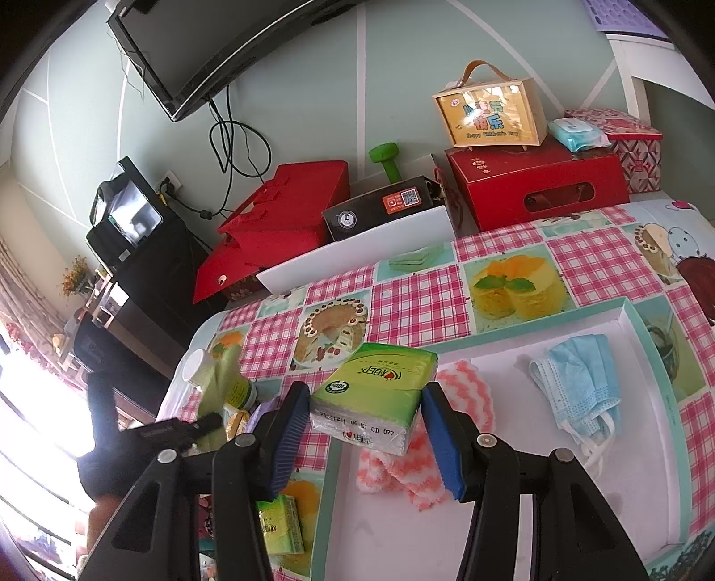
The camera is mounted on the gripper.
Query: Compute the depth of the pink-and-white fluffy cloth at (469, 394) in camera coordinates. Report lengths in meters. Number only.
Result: 0.181
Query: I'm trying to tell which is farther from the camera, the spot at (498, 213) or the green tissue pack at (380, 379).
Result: spot at (498, 213)
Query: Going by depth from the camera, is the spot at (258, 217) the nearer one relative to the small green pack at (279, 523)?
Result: nope
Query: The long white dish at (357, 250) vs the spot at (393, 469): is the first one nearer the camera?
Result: nope
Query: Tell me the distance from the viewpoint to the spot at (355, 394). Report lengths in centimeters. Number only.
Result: 11.3
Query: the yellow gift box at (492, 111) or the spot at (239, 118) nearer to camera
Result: yellow gift box at (492, 111)
